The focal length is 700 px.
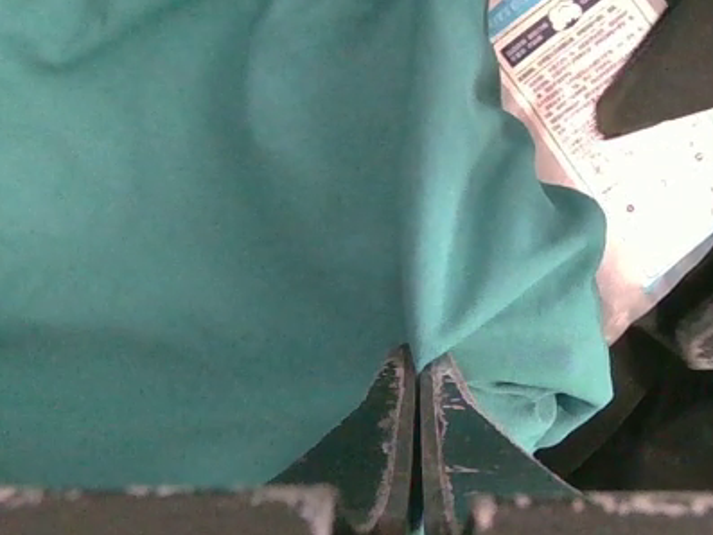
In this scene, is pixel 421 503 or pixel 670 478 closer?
pixel 421 503

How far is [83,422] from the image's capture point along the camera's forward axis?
22.7 centimetres

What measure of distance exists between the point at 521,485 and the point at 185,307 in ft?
0.543

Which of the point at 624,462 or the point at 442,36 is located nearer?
the point at 442,36

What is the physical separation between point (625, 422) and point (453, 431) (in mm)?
203

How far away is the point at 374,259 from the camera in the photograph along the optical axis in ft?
0.696

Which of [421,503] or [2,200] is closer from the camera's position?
[421,503]

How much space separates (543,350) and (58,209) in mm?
162

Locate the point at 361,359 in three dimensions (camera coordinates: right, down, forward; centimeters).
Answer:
(0.2, 2.8, 21.5)

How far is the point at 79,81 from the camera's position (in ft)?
0.780

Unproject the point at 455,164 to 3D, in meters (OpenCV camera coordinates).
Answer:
(0.023, -0.023, 0.159)

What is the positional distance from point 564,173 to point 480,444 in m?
0.186

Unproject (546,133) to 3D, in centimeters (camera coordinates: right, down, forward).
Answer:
(7.2, -5.0, 25.8)

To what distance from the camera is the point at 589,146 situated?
0.257 metres

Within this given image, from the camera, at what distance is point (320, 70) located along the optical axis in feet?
0.725

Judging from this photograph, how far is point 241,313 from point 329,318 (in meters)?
0.029

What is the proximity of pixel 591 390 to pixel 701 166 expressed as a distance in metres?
0.145

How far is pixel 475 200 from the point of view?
15.9cm

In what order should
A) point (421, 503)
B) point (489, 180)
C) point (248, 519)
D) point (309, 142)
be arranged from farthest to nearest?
point (309, 142), point (489, 180), point (421, 503), point (248, 519)

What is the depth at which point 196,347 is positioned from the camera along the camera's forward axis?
22.7cm

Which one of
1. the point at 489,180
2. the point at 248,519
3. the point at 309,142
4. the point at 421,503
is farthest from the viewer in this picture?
the point at 309,142

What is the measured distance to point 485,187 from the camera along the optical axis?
0.528 feet

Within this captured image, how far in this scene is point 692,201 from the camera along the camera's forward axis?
0.260m
